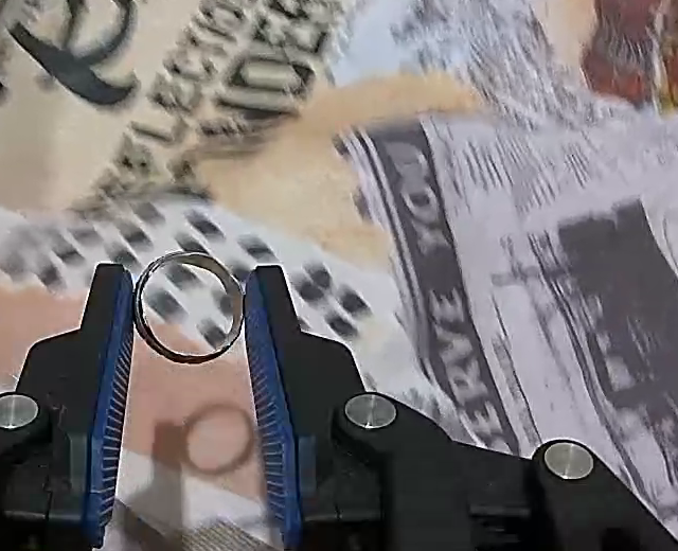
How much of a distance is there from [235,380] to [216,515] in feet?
0.134

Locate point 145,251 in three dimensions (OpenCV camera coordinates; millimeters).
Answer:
(-61, -7, 202)

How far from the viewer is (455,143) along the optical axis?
0.257 metres

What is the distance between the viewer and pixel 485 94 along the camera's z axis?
11.40 inches

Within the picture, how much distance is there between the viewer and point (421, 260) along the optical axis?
0.224 meters

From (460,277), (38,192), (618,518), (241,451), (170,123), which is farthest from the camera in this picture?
(170,123)

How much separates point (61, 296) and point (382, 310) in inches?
3.96

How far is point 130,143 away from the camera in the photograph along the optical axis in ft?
0.899

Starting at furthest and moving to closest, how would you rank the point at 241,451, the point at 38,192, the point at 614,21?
the point at 614,21, the point at 38,192, the point at 241,451

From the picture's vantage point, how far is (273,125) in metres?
0.277

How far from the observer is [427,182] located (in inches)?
9.51

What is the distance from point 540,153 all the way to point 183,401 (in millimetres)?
195

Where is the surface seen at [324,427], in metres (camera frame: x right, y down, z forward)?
(-0.001, 0.020, 0.085)

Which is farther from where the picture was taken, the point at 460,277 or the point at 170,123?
the point at 170,123

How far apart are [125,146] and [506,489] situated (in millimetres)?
241

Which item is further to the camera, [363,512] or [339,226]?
[339,226]

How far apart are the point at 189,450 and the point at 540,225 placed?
0.167m

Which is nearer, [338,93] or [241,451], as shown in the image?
[241,451]

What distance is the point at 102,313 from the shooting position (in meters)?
0.101

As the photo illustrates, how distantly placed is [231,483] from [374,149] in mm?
130

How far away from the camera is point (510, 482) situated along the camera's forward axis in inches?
3.15

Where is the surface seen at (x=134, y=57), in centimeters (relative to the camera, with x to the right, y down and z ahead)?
(-9.8, -10.5, 29.2)

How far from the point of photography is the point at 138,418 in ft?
0.581
